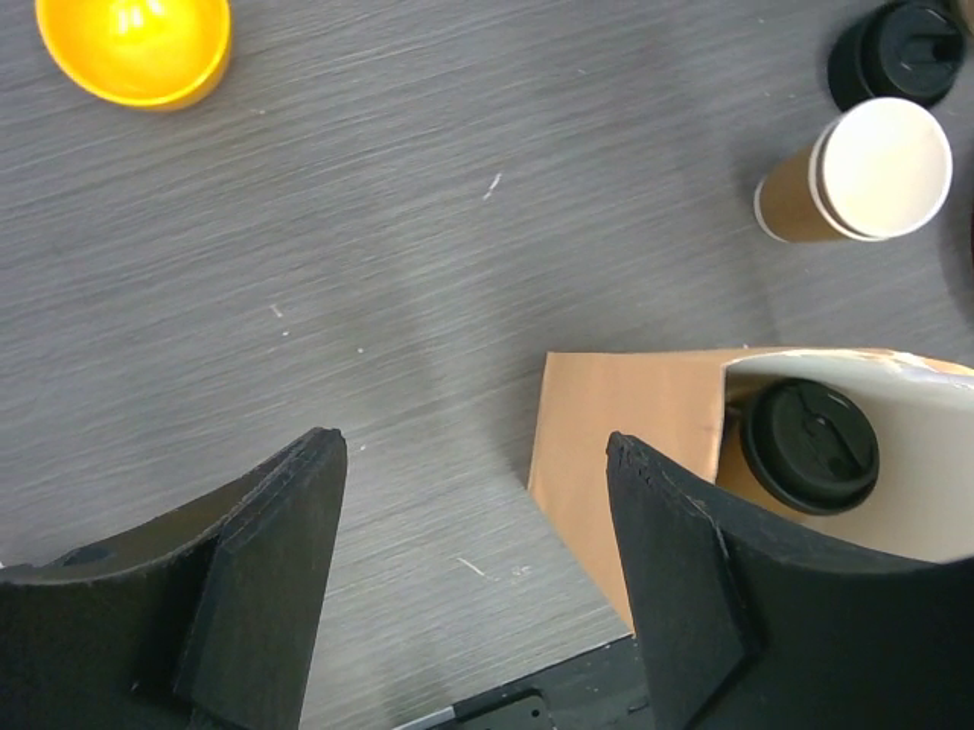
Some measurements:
Question: Determine how far the end effector tips are from the black lid at (810, 444). [millimeters] Number only.
Answer: 289

